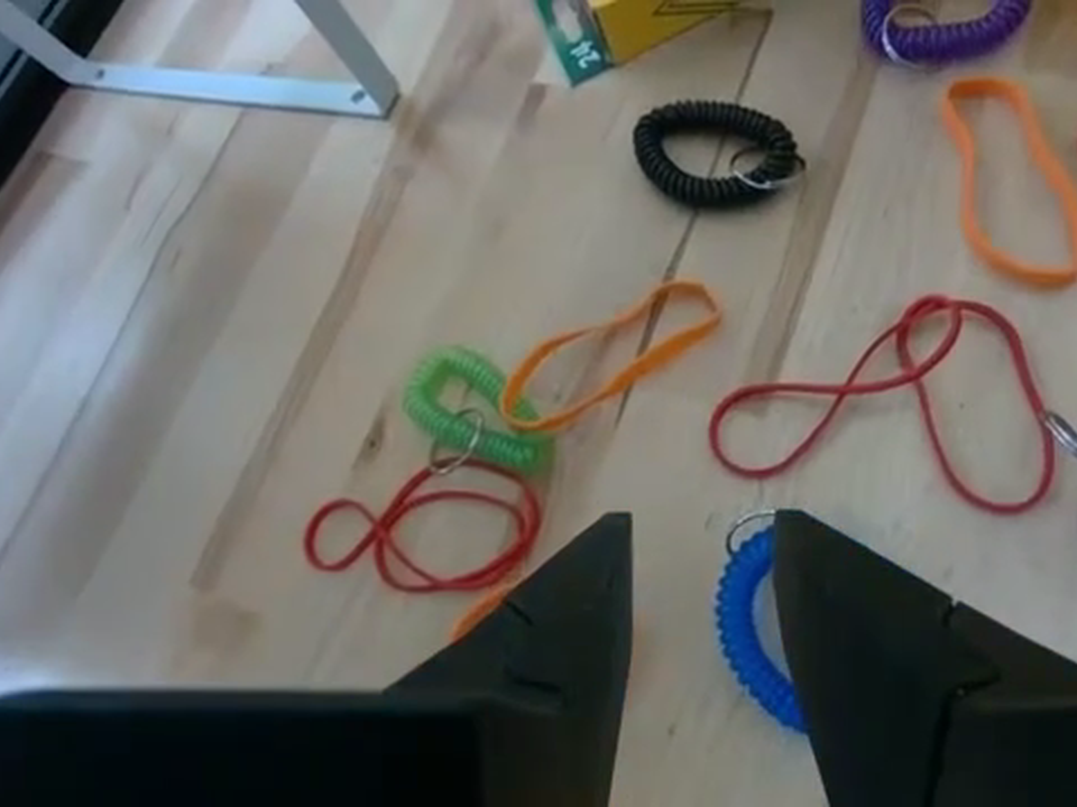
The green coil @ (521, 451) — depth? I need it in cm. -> It's about 22.9 cm away.
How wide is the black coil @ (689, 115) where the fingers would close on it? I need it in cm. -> Around 5.5 cm across.
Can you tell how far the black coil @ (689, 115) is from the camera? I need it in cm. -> It's roughly 25.4 cm from the lens.
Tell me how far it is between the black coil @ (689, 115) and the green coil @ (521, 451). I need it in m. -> roughly 0.131 m
